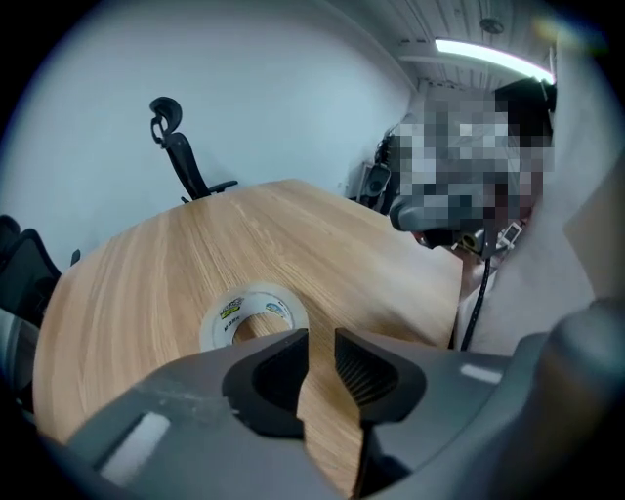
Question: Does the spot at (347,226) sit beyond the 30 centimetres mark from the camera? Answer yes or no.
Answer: yes

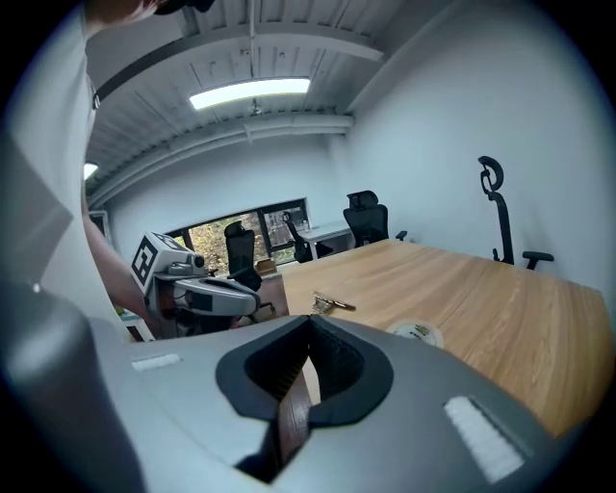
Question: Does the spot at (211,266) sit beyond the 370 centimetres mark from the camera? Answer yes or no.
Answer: no

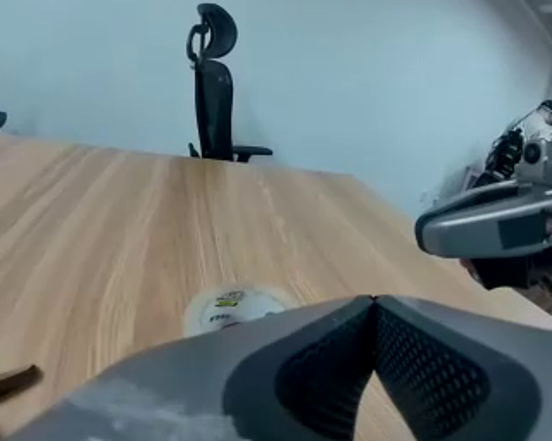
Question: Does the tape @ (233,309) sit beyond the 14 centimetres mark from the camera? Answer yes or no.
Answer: yes

